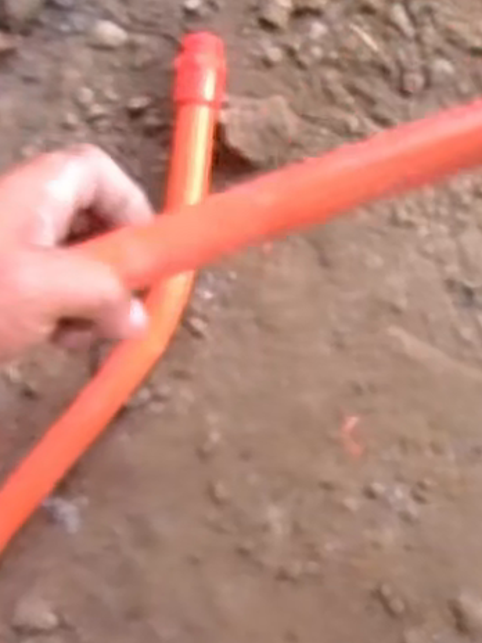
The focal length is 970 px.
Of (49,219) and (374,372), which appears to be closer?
(49,219)

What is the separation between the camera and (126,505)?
0.68 metres

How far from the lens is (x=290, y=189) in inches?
16.01

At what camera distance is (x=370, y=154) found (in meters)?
0.42

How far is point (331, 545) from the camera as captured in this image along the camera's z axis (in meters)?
0.67

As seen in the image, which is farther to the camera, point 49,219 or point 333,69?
point 333,69

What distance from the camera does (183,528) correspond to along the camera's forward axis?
2.209ft

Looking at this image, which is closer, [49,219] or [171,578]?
[49,219]

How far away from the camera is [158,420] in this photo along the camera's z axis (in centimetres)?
68.5

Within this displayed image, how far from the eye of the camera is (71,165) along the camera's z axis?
0.40 m

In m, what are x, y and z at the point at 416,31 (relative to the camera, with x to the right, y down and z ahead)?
(0.122, -0.202, 0.699)

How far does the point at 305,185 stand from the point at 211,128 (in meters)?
0.29

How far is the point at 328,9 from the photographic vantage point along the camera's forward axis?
2.324 ft

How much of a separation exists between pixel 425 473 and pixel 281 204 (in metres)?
0.33

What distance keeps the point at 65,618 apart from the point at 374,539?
0.23 metres

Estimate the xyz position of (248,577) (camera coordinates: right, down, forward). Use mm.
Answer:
(5, 178, 665)

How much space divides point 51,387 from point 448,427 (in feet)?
0.93

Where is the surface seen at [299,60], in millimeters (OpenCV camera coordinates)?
(41, -186, 709)

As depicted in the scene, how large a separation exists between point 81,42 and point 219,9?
104 mm

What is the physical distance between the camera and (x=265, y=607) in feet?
2.17

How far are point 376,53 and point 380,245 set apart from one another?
137 millimetres
